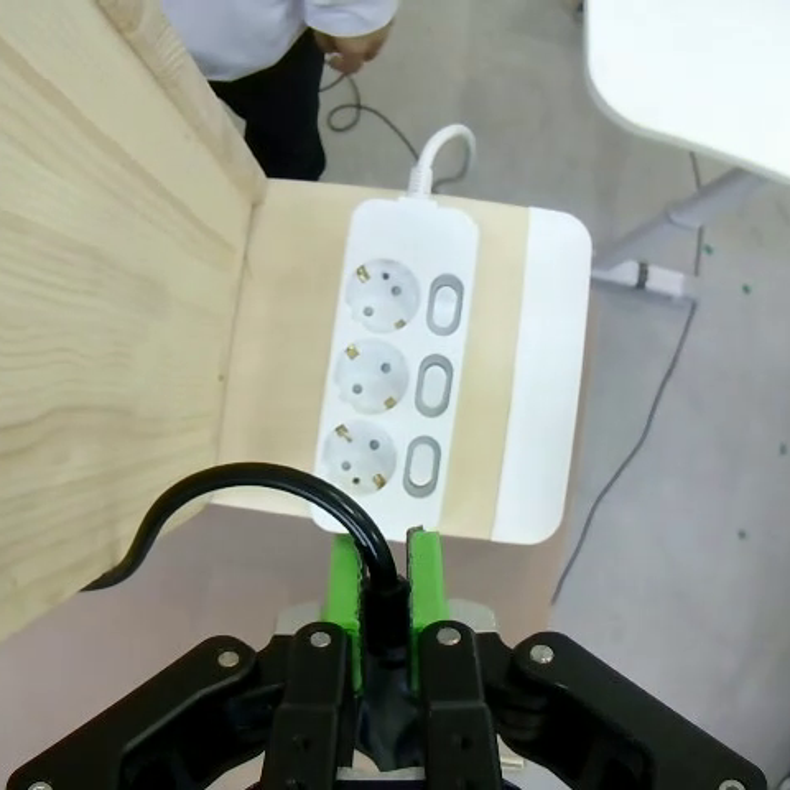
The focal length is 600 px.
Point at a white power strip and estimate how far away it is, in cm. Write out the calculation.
Position in the image: (400, 320)
Edges: (332, 357), (459, 376)
Size in pixels = sqrt((459 - 332)^2 + (376 - 357)^2) = 128 px
Physical size ≈ 6.6 cm
Depth = focal length * physical size / size in pixels = 600 * 6.6 / 128 = 30.9 cm
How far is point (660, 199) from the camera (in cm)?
122.9
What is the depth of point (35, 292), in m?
0.143
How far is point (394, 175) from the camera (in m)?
1.247
